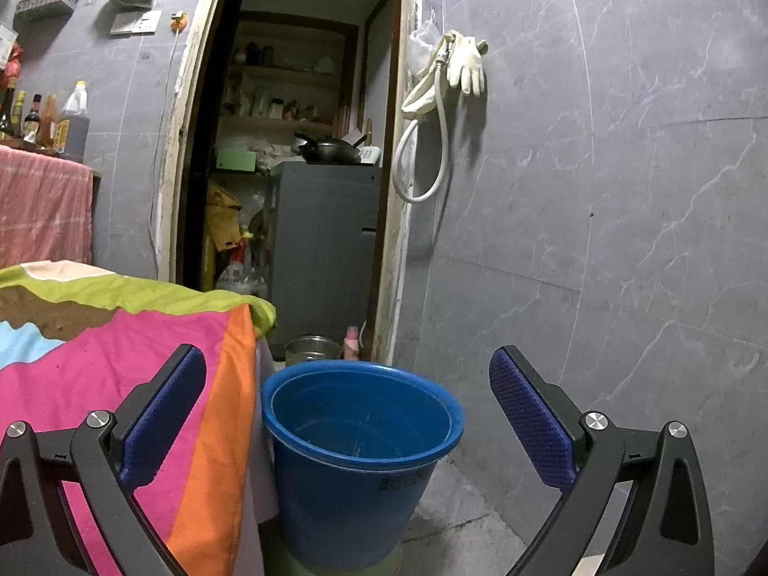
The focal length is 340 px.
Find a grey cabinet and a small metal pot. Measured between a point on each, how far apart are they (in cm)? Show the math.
Grey cabinet: at (325, 256), depth ≈ 139.5 cm
Small metal pot: at (312, 350), depth ≈ 129.3 cm
Gap in the image plane ≈ 37.0 cm
Depth gap = 139.5 - 129.3 = 10.2 cm
Straight-line distance = √(gap in the image plane² + depth gap²) = √(37.0² + 10.2²) = 38.4 cm
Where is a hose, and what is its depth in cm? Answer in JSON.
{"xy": [444, 139], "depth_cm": 92.0}
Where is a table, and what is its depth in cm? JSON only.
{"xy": [87, 389], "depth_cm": 20.5}
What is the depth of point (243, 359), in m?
0.32
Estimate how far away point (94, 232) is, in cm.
81.8
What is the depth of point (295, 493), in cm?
32.5
